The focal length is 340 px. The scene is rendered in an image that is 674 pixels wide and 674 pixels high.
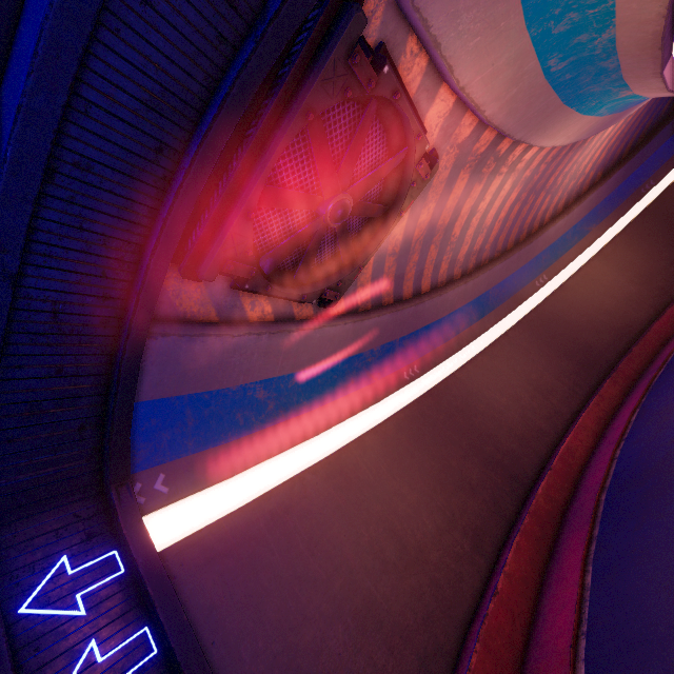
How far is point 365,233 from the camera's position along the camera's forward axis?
10742 millimetres

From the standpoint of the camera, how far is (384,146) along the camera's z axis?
29.0ft

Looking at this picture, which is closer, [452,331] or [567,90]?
[567,90]

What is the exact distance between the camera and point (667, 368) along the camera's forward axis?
19734 mm

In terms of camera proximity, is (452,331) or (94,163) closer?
(94,163)

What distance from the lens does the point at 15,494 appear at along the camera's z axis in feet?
18.5

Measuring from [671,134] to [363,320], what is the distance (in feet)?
115

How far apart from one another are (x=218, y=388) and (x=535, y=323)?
2346cm

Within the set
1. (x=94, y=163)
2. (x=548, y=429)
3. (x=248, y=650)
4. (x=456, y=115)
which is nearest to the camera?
(x=94, y=163)

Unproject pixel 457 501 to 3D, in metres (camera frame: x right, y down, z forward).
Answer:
(4.78, 6.53, 13.36)

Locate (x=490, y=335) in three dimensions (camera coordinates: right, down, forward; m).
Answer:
(10.67, -0.11, 23.47)

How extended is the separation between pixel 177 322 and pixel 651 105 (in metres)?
35.7

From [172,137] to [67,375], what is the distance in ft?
15.0

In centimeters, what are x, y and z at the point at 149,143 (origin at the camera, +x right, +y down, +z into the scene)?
(-299, -307, 536)

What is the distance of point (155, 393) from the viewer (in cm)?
784

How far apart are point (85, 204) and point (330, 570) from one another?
979 centimetres

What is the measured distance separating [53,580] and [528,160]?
845 inches

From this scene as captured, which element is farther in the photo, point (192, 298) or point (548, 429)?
point (548, 429)

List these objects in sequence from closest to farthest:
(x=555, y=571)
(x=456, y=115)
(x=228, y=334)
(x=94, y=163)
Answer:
(x=94, y=163)
(x=228, y=334)
(x=456, y=115)
(x=555, y=571)

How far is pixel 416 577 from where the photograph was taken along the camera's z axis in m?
10.2

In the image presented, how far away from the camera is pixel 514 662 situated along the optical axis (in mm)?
9039

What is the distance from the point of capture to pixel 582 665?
7.83 m

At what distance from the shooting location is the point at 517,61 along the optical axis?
8.30m
